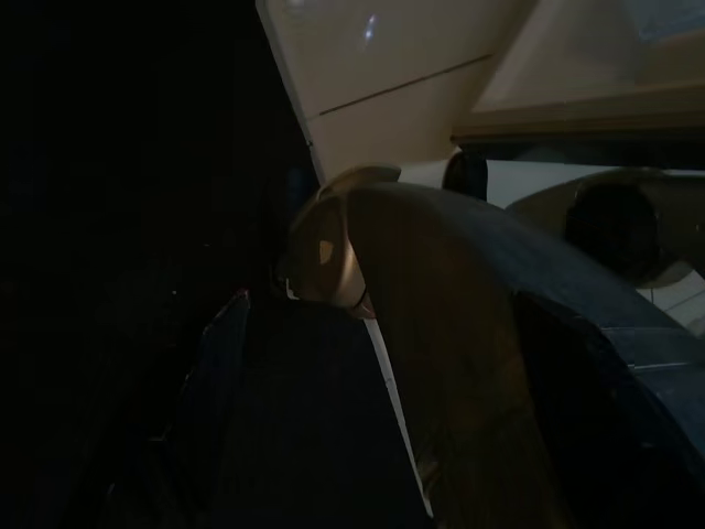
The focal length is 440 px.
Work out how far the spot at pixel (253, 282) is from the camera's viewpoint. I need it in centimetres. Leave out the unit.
55.8

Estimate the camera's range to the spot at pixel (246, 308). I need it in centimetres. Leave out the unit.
11.0

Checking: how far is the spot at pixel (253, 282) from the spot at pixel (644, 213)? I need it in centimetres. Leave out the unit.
42.2

